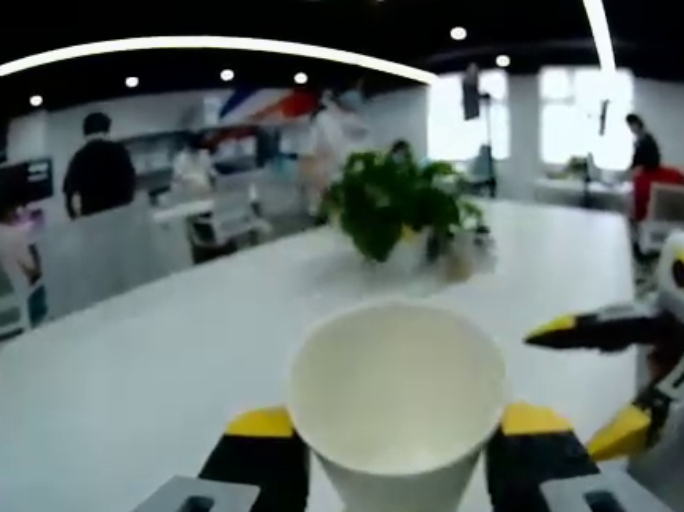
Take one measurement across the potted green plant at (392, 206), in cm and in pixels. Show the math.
Real size ≈ 29.2 cm
Edges: (350, 237), (450, 165)
Apparent size = sqrt((450 - 350)^2 + (237 - 165)^2) = 123 px
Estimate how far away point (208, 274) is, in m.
0.92
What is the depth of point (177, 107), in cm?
394.1
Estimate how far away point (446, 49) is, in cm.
441.2
